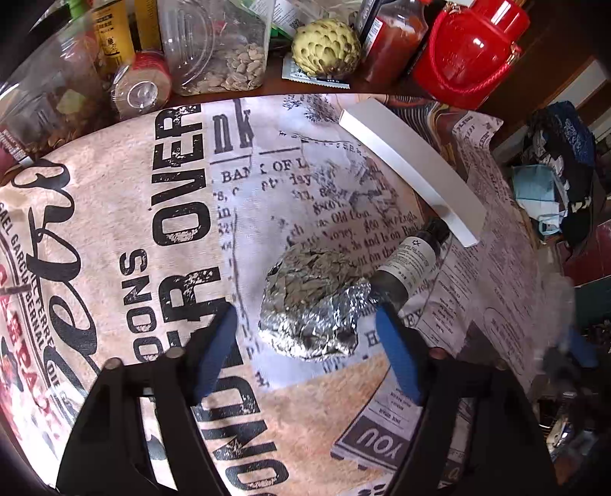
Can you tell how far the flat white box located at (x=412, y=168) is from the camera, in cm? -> ~16.2 centimetres
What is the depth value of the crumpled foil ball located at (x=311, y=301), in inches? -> ~3.7 inches
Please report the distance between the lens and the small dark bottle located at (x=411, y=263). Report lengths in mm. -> ~127 millimetres
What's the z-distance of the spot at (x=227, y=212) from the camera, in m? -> ~0.141 metres
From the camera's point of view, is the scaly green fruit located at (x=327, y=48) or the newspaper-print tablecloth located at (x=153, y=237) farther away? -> The scaly green fruit
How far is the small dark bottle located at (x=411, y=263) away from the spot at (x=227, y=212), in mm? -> ~116 millimetres
